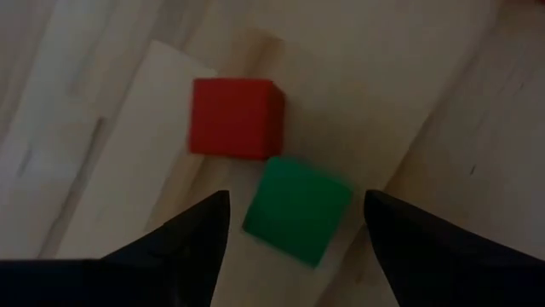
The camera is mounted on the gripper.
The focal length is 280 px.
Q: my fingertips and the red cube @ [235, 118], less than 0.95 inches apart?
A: no
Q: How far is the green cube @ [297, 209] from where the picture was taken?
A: Relative to the camera, the green cube @ [297, 209] sits at a depth of 3.9 inches.
